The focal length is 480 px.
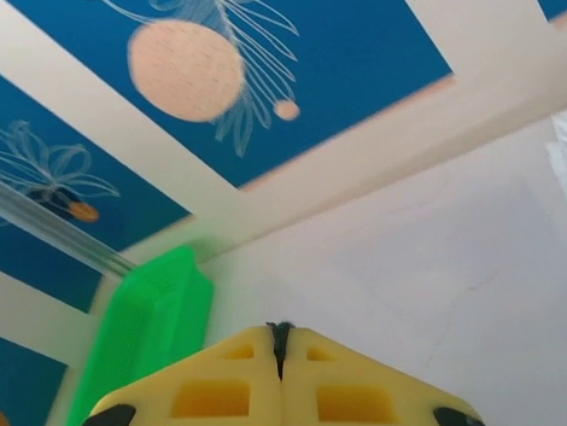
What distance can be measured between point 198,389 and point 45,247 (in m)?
1.029

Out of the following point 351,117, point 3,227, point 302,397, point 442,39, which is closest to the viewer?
point 302,397

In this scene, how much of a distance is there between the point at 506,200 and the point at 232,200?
470mm

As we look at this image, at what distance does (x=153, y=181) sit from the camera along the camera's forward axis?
34.26 inches

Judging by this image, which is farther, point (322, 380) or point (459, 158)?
point (459, 158)

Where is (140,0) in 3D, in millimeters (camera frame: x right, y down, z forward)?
(-187, -278, 600)

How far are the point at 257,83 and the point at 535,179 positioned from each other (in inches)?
15.72

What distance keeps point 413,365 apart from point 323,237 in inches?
11.57

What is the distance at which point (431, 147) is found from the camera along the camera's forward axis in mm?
744

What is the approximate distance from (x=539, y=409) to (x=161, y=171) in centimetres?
65.7

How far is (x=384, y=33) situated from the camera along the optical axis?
1.989ft

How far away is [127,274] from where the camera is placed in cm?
105.6

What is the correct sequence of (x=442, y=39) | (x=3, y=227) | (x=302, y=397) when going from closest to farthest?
1. (x=302, y=397)
2. (x=442, y=39)
3. (x=3, y=227)

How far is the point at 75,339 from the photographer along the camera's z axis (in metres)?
0.961

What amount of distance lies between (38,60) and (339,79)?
449 mm

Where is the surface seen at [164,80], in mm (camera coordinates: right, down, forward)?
(-177, -198, 695)

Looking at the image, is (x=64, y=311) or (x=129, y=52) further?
(x=64, y=311)

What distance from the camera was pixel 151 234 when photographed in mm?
1001

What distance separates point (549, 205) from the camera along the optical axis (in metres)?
0.586

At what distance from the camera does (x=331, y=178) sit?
0.818 m

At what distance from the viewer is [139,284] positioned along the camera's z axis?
104.7cm

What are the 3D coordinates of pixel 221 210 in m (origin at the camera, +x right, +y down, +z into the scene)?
(-0.120, -0.005, 0.916)

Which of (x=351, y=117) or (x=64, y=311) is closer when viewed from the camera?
(x=351, y=117)
